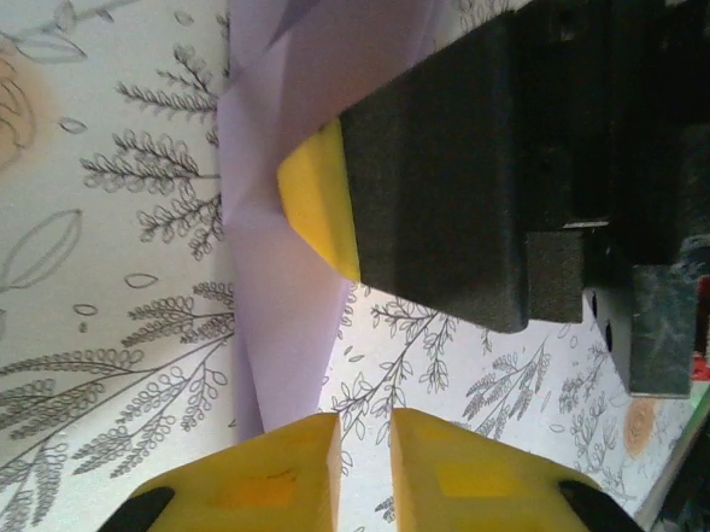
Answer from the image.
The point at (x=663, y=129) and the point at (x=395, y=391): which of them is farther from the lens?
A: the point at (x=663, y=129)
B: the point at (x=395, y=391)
B

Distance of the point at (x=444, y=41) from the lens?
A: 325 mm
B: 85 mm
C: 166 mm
C

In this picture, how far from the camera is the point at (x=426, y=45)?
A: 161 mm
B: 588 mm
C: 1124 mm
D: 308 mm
A

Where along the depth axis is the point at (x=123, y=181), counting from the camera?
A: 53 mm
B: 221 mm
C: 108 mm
C

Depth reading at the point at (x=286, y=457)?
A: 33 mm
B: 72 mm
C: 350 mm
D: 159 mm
B

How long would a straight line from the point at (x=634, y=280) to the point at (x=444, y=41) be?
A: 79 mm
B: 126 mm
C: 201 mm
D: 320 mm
B

